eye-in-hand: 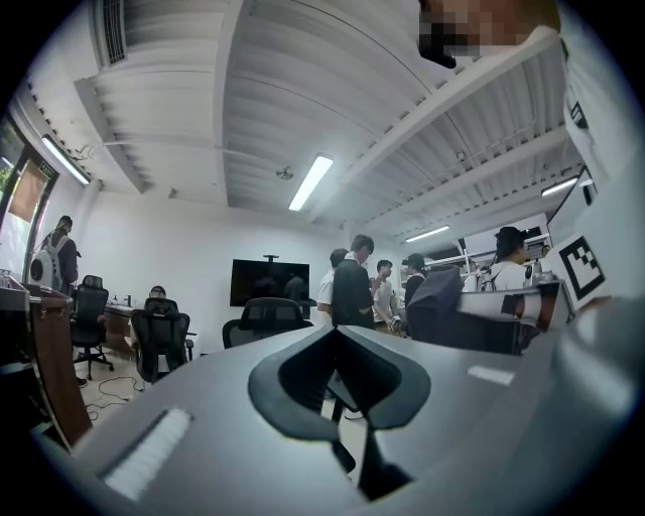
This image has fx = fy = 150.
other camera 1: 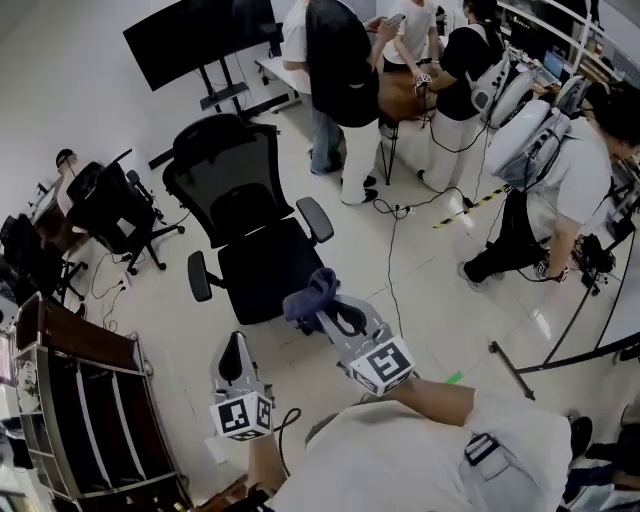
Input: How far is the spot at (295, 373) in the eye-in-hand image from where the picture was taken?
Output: About 0.067 m
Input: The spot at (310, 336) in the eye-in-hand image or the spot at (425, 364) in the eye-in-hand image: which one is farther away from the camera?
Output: The spot at (310, 336) in the eye-in-hand image
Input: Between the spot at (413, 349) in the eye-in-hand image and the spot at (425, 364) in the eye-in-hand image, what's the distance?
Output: About 0.014 m
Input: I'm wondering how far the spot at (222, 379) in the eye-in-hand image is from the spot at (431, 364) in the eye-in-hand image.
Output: About 0.090 m
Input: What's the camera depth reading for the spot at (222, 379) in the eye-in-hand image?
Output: About 0.045 m
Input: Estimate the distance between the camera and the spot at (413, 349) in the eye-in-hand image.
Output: About 0.065 m
